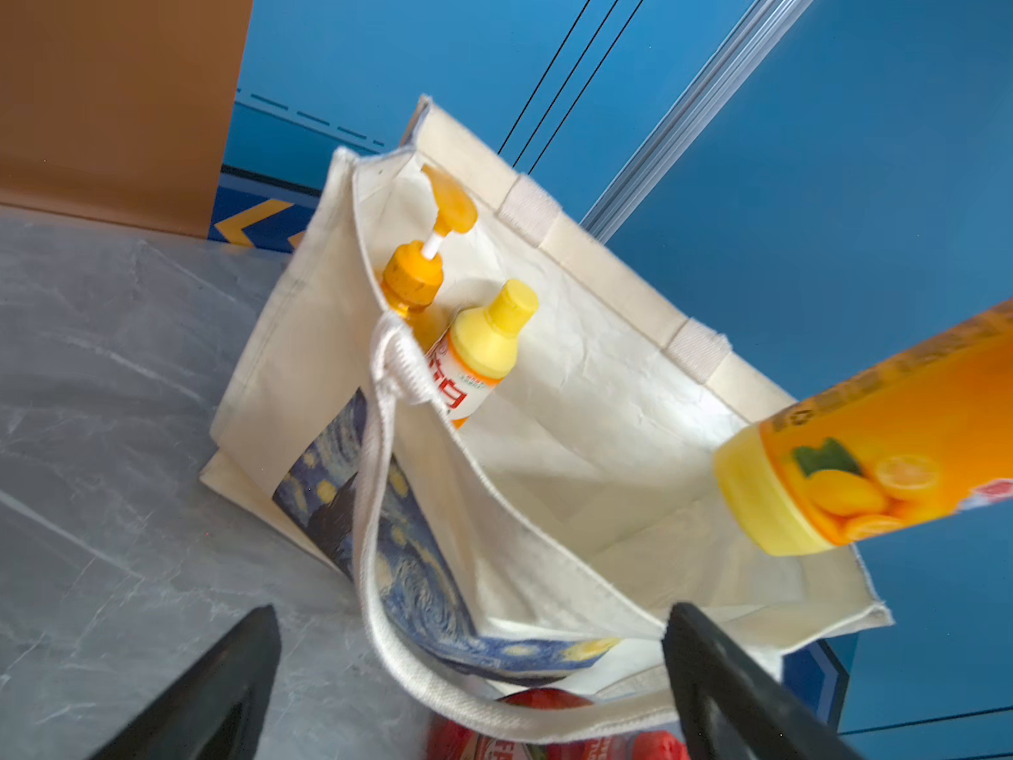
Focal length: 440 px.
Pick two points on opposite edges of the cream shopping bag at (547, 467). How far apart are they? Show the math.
Actual size ~ 28.9 cm
Endpoints: (385, 665), (677, 309)
Size in pixels = sqrt((677 - 385)**2 + (665 - 309)**2) = 460 px
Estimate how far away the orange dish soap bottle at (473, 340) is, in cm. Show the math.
Actual size ~ 5.2 cm
Endpoints: (453, 322), (509, 371)
Size in pixels = sqrt((509 - 453)**2 + (371 - 322)**2) = 74 px
Distance = focal length * actual size / size in pixels = 440 * 5.2 / 74 = 30.9 cm
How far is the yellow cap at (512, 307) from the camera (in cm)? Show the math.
Actual size ~ 3.4 cm
Endpoints: (495, 328), (529, 287)
Size in pixels = sqrt((529 - 495)**2 + (328 - 287)**2) = 53 px
Distance = focal length * actual size / size in pixels = 440 * 3.4 / 53 = 28.2 cm
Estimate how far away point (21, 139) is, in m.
0.373
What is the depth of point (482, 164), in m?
0.305
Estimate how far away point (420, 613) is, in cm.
24.2
